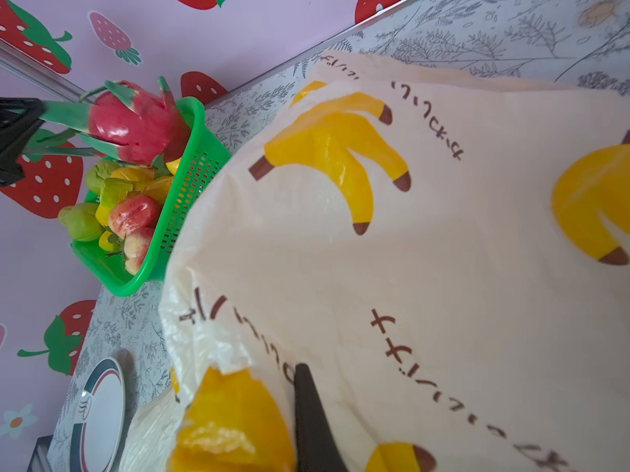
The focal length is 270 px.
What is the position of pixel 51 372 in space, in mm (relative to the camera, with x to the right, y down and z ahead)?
(-606, 294, 567)

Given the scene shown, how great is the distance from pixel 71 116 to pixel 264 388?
14.88 inches

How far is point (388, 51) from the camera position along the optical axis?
309 millimetres

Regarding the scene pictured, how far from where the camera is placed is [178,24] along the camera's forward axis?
0.410m

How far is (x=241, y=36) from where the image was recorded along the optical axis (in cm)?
41.5

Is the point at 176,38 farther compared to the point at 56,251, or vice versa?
the point at 56,251

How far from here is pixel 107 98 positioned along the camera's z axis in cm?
28.9

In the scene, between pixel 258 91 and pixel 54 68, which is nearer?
pixel 258 91

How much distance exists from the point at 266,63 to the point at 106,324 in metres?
0.579

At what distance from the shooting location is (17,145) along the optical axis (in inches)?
10.37

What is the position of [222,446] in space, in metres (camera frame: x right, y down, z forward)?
(-0.021, 0.044, 0.059)

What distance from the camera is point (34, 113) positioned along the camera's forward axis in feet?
0.852

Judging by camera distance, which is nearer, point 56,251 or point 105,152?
point 105,152

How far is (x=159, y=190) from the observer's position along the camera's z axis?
0.377 m

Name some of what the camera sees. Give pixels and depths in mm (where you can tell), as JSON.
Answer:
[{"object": "peach plastic bag", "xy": [453, 244]}, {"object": "pink dragon fruit", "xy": [134, 122], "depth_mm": 300}]

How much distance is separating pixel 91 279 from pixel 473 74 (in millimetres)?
840

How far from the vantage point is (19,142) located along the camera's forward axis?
264mm

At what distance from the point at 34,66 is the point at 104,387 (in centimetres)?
64.9
